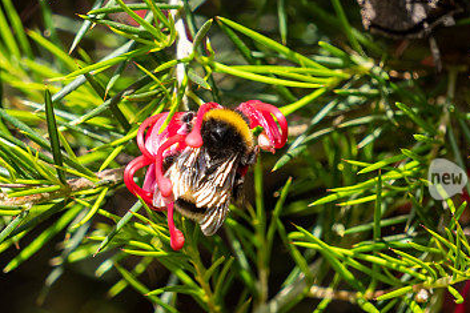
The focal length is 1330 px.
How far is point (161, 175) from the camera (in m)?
0.221
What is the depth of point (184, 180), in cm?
22.1
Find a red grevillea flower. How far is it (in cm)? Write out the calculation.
Position in the image: (192, 144)
Endpoints: (141, 199), (278, 109)
Size in pixels = sqrt((278 - 141)^2 + (199 - 109)^2) = 164 px
Real size: about 2.7 cm
Depth = focal length * real size / size in pixels = 1330 * 2.7 / 164 = 21.9 cm
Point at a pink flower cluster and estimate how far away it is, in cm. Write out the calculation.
Position in the image: (184, 139)
Endpoints: (127, 185), (273, 105)
Size in pixels = sqrt((273 - 127)^2 + (185 - 105)^2) = 166 px
Real size: about 2.8 cm
Depth = focal length * real size / size in pixels = 1330 * 2.8 / 166 = 22.4 cm
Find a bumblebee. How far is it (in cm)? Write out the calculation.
Position in the image: (212, 168)
Endpoints: (195, 220), (232, 111)
Size in pixels = sqrt((232 - 195)^2 + (220 - 111)^2) = 115 px
Real size: about 1.9 cm
Depth = focal length * real size / size in pixels = 1330 * 1.9 / 115 = 22.0 cm
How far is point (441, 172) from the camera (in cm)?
25.6
